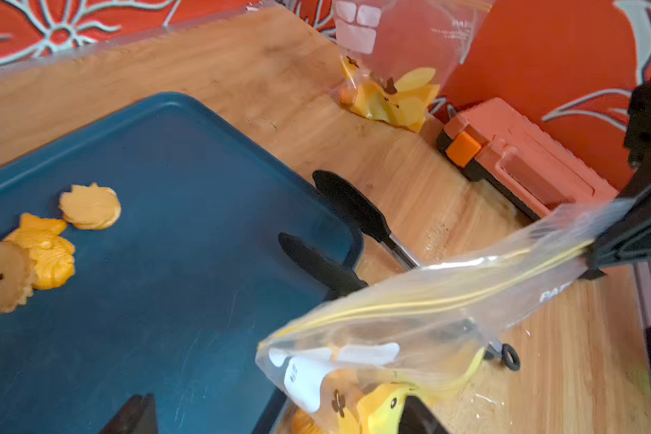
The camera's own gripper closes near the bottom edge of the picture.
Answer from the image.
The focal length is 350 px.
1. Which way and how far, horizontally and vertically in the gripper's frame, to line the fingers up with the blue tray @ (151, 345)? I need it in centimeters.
left by 8.7 centimetres, then down by 9.6 centimetres
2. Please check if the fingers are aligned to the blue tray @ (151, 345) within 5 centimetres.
no
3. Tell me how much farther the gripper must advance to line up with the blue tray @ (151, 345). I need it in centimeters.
around 11.4 centimetres
